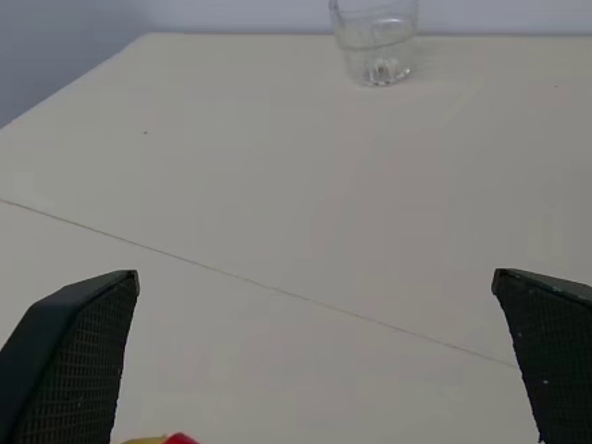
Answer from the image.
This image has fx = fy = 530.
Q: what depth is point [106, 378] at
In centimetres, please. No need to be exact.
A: Around 8 cm.
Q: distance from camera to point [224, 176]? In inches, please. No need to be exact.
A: Around 18 in.
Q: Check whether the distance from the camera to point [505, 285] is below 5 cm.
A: No.
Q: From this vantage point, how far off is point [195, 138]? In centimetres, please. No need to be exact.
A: Around 52 cm.
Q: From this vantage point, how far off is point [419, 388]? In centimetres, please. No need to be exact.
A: Around 27 cm.
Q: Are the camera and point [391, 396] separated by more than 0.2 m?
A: Yes.
